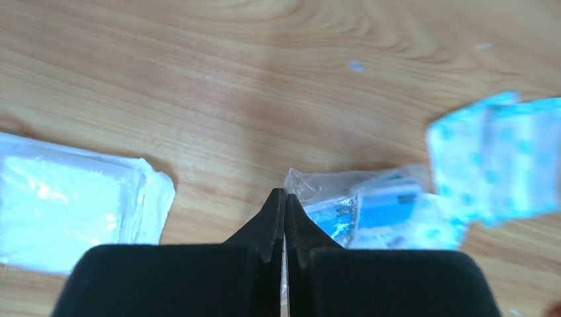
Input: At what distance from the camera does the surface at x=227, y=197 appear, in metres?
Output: about 0.193 metres
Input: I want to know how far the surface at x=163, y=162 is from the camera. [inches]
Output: about 7.1 inches
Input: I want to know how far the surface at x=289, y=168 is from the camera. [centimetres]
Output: about 19.0 centimetres
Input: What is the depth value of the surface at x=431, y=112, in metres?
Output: about 0.187 metres
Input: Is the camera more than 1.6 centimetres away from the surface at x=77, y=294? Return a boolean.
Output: true
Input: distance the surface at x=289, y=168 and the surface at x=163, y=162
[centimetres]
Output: about 8.1 centimetres
